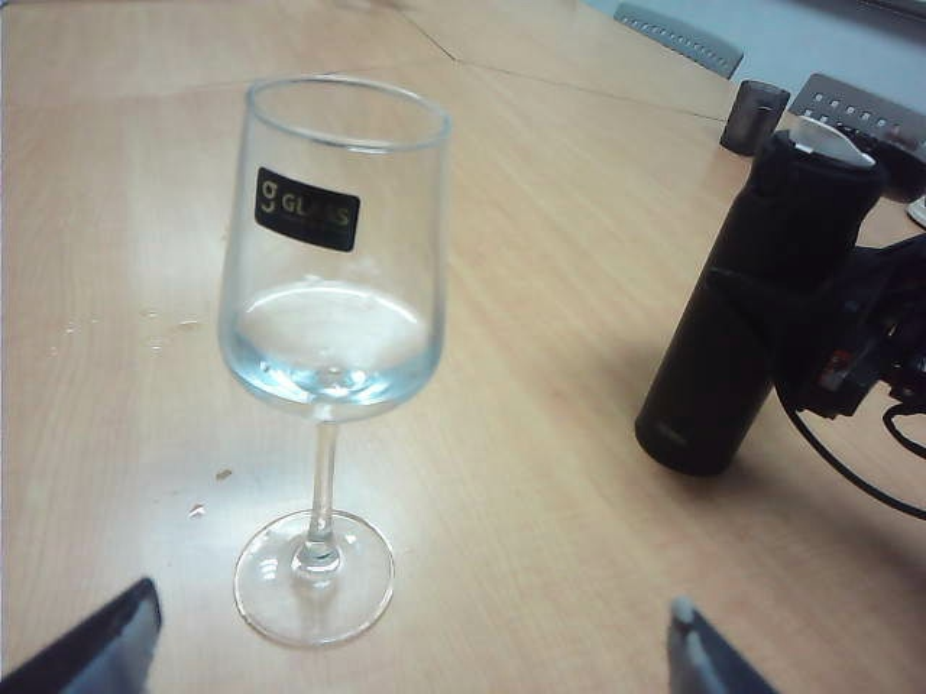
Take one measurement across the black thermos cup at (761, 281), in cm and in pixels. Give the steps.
Real size ≈ 19.7 cm
Edge pixels: (665, 465), (828, 157)
Size in the image = √((828 − 665)² + (465 − 157)²) = 348 px
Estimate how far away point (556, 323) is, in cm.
53.7
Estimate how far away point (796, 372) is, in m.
0.345
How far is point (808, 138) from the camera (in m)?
0.317
